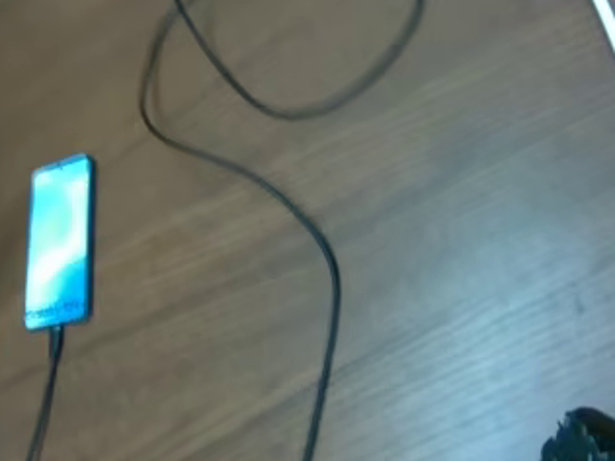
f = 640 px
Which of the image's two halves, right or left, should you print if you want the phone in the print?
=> left
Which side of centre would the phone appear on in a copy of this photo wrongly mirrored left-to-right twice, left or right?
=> left
